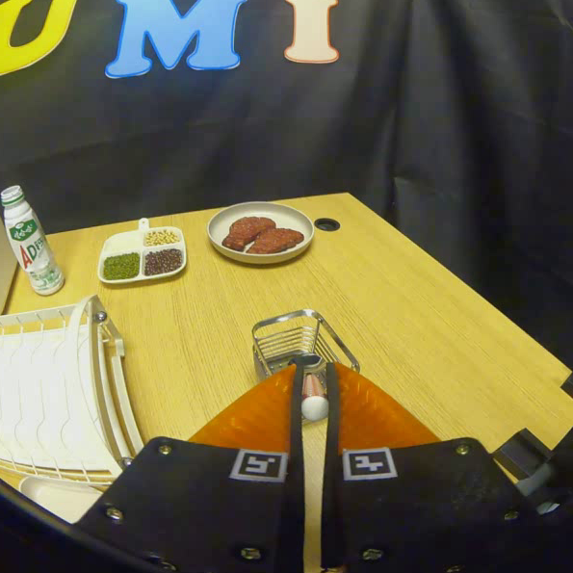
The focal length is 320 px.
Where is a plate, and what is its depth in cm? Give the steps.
Location: (288, 217)
Edges: (208, 233), (313, 233)
Size in the image = 313 - 208 = 105 px
Real size ≈ 20.2 cm
Depth = focal length · real size / size in the image = 320 · 20.2 / 105 = 61.6 cm
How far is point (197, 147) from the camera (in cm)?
73.4
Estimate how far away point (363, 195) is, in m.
1.08
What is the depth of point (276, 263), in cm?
53.3
